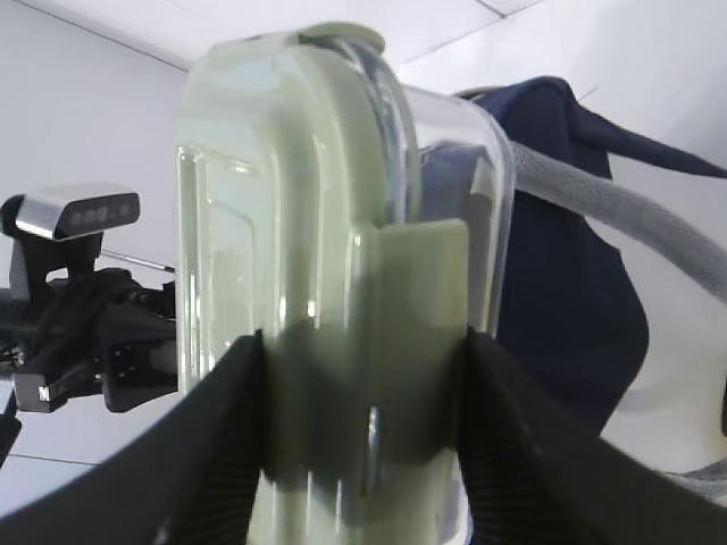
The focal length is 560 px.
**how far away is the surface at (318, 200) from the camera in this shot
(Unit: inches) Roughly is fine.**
4 inches

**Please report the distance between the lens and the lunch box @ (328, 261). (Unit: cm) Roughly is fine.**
10 centimetres

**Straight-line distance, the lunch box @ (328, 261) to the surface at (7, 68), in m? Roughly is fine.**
1.16 metres

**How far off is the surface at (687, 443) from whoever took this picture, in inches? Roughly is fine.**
13 inches

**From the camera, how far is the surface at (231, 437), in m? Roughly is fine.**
0.09 metres

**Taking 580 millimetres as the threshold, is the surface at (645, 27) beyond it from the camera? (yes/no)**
no

